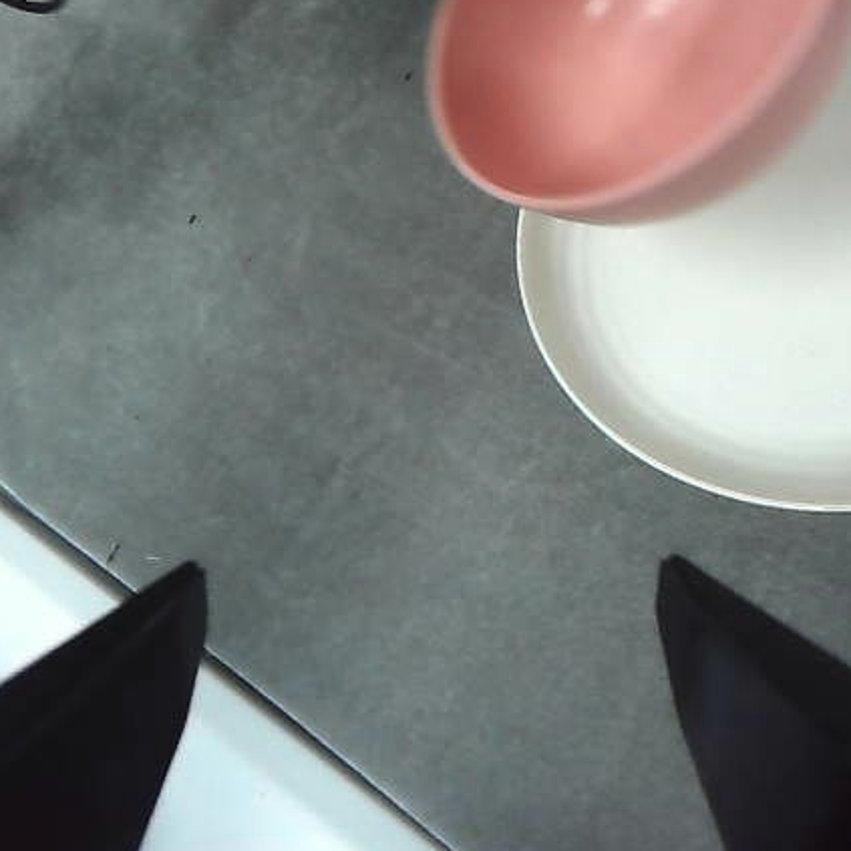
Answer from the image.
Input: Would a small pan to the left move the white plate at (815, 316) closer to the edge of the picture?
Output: Yes.
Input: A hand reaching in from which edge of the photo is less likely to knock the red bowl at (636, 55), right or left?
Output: Left.
